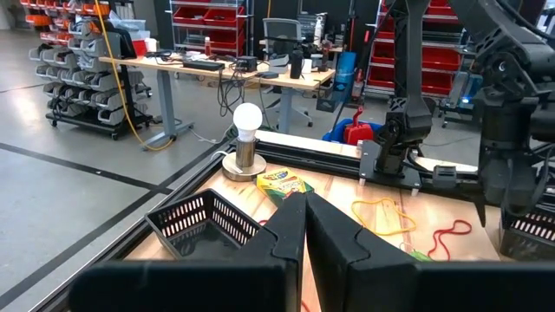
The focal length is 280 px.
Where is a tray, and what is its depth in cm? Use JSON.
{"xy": [203, 228], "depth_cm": 45.6}
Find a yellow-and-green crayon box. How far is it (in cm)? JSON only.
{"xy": [278, 182], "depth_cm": 54.5}
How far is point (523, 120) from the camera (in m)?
0.364
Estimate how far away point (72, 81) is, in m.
2.474
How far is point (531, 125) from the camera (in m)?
0.346
